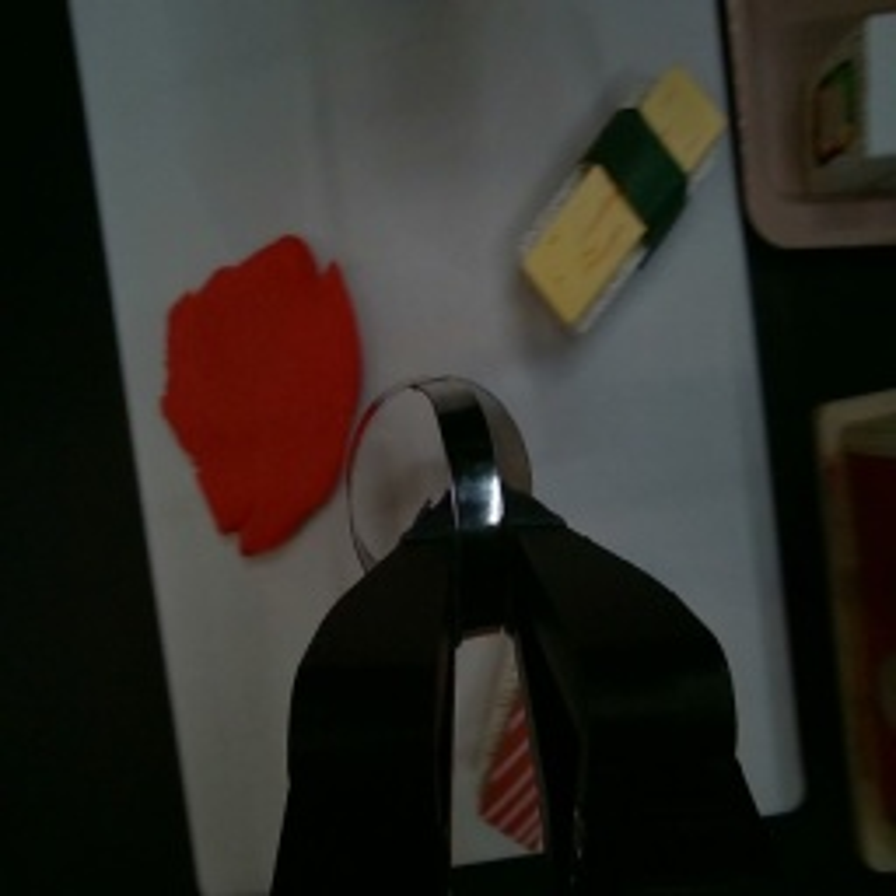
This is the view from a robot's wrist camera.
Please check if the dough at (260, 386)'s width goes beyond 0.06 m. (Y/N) Y
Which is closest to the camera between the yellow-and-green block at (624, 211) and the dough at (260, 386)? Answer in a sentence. Looking at the yellow-and-green block at (624, 211) and the dough at (260, 386), what sits nearer the lens is the yellow-and-green block.
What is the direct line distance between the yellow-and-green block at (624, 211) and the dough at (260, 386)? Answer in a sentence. A straight line from the yellow-and-green block at (624, 211) to the dough at (260, 386) would be 15.8 cm long.
